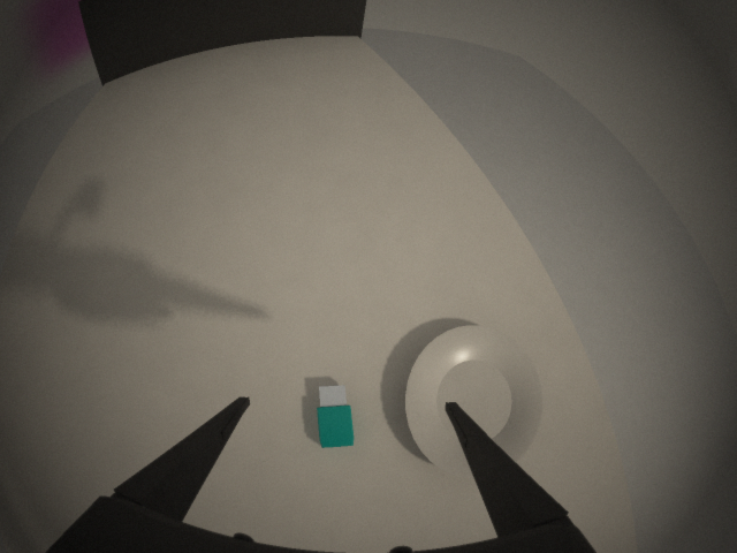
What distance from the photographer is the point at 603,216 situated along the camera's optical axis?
1.75 metres

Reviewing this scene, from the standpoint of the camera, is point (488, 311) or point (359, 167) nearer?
point (488, 311)

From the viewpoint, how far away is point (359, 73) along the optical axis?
1.777ft

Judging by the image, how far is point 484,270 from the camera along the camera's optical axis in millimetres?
318

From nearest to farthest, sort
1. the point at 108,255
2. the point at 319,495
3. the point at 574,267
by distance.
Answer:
the point at 319,495
the point at 108,255
the point at 574,267

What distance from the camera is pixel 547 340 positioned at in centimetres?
28.4

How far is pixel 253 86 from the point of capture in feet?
1.54

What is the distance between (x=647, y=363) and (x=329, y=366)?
2.02 meters

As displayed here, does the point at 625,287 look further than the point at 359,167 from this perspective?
Yes

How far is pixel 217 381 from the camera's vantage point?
0.727ft

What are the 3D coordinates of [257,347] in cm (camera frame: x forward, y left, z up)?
(24.3, 9.8, -6.3)

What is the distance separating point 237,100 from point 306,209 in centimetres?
31.8

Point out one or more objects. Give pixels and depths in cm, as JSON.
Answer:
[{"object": "plate", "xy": [479, 388], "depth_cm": 24.6}, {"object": "plug", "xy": [334, 417], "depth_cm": 21.2}]

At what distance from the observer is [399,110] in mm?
470

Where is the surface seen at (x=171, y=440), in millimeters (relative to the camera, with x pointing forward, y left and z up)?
(187, 171, -142)

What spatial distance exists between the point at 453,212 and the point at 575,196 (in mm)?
2090

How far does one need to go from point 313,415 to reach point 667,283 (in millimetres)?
2858

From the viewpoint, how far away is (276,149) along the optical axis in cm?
37.4
